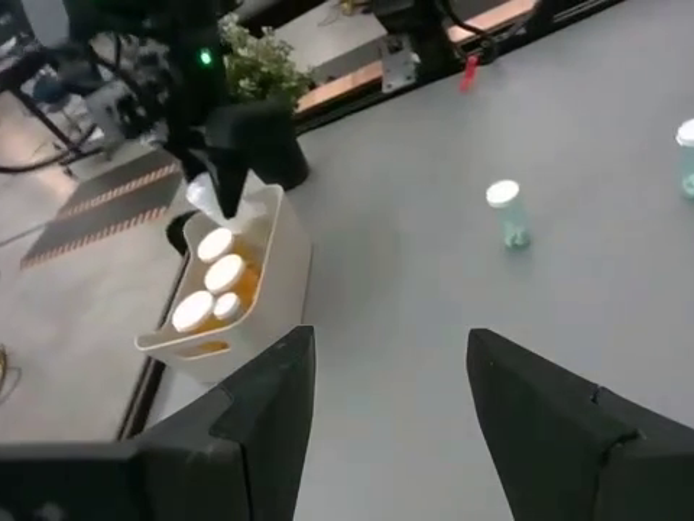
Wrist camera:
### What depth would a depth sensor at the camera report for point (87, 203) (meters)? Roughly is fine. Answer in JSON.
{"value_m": 3.50}

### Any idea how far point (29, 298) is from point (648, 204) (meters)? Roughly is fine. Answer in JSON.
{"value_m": 3.37}

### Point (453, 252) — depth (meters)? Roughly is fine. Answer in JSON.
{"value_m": 0.44}

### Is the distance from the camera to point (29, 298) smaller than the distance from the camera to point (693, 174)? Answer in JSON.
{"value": false}

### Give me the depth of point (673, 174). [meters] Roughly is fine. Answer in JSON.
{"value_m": 0.39}

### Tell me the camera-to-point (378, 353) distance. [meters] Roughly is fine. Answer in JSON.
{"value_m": 0.41}

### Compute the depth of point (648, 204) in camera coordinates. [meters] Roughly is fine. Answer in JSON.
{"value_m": 0.38}

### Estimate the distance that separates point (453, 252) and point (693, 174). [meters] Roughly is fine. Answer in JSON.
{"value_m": 0.20}

